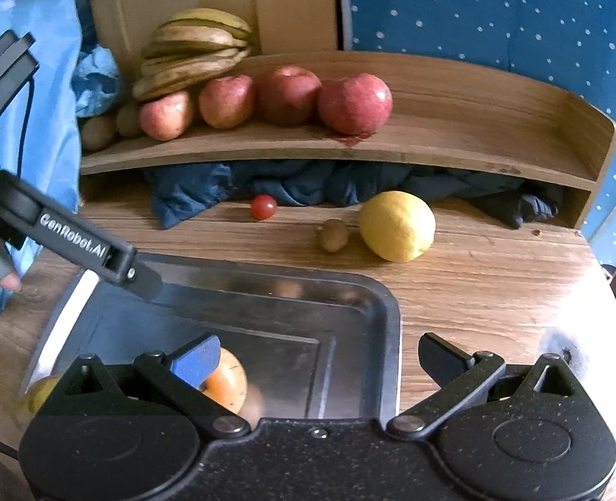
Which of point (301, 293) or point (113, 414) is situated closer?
point (113, 414)

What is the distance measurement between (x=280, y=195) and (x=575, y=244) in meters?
0.33

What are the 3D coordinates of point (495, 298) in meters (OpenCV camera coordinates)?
(0.150, 0.037, 0.211)

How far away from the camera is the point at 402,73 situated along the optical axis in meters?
0.28

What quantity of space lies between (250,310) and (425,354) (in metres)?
0.14

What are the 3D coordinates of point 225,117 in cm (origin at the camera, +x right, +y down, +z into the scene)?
(-8.6, -13.7, 28.8)

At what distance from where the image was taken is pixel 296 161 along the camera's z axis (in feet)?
0.95

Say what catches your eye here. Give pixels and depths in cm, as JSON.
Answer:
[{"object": "orange fruit", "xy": [230, 383], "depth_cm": 15.3}, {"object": "metal tray", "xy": [381, 307], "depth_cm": 20.4}]

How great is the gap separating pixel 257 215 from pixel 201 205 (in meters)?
0.07

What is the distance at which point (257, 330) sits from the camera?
0.21m

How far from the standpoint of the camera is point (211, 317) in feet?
0.73

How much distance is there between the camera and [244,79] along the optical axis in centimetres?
28.0

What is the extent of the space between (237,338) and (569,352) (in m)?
0.26

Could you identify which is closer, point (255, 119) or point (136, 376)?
point (136, 376)

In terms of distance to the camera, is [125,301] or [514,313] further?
[125,301]

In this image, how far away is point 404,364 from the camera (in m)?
0.18

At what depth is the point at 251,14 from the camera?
0.902ft

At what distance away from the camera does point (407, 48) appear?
27.1 cm
